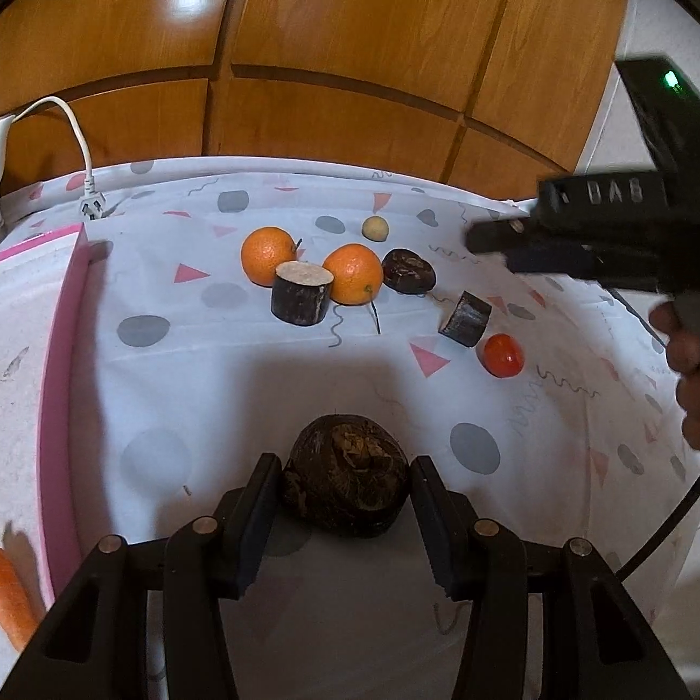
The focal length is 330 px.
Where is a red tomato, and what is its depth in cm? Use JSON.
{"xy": [503, 353], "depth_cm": 19.3}
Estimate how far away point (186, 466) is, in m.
0.12
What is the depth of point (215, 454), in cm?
12.3
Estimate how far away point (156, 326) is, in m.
0.16
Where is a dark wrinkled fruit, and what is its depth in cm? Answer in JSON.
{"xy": [345, 477], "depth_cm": 10.3}
